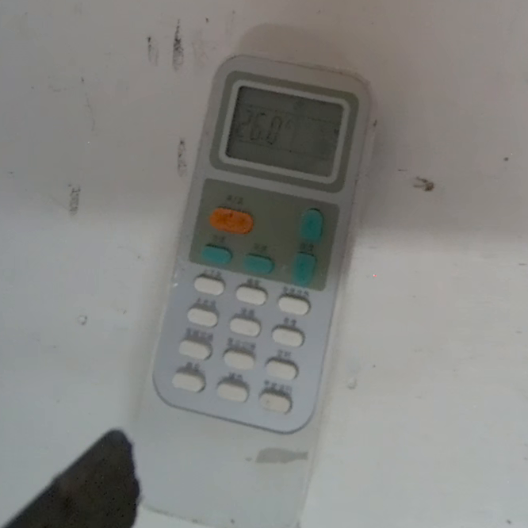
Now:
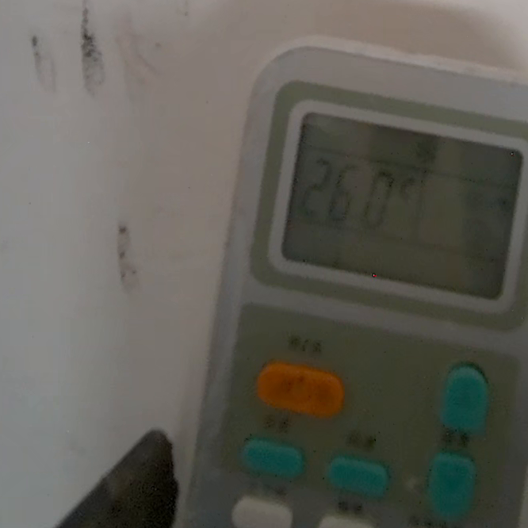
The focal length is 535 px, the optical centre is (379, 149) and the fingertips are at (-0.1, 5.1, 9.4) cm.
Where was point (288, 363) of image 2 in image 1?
[226, 208]
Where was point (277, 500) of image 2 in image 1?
[216, 277]
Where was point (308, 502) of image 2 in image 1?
[232, 278]
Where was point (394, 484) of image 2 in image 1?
[274, 269]
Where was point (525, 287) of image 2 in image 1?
[342, 171]
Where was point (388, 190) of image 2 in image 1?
[279, 125]
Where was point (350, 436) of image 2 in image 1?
[254, 245]
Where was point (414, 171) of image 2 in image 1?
[292, 115]
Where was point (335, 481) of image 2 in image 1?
[246, 267]
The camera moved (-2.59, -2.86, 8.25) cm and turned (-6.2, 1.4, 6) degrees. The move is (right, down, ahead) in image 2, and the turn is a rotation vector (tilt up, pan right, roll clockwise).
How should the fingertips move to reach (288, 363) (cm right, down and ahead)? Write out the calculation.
Match in image 1: (226, 208)
Lens distortion: small
Without the rotation = (226, 208) rotated by (6.2, -1.4, -6) degrees = (217, 166)
Disparity in y = 166 - 363 = -197 px
Pixels from centre = 166 - 149 = 17 px
Depth = (focal length × move down - pixels from centre × move ahead) / disparity = (535 × (-2.86) - 17 × 8.25) / (-197) = (-1530.1 - 140.25) / (-197) = -1670.35 / (-197) = 8.5 cm
Right of the camera ≈ -1.4 cm
Down from the camera ≈ 3.2 cm
Offset = (right, down, depth) - fingertips = (-1.4, 3.2, 8.5) - (-0.1, 5.1, 9.4) = (-1.3, -1.9, -0.9) cm
Between the fingers? no
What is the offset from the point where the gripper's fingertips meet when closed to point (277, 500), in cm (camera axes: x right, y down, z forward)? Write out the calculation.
Match in image 1: (216, 277)
Lens distortion: small
Without the rotation = (216, 277) rotated by (6.2, -1.4, -6) degrees = (216, 235)
Disparity in y = 235 - 500 = -265 px
Pixels from centre = 235 - 149 = 86 px
Depth = (focal length × move down - pixels from centre × move ahead) / disparity = (535 × (-2.86) - 86 × 8.25) / (-265) = (-1530.1 - 709.5) / (-265) = -2239.6 / (-265) = 8.5 cm
Right of the camera ≈ -1.6 cm
Down from the camera ≈ 5.2 cm
Offset = (right, down, depth) - fingertips = (-1.6, 5.2, 8.5) - (-0.1, 5.1, 9.4) = (-1.5, 0.1, -0.9) cm
Between the fingers? yes
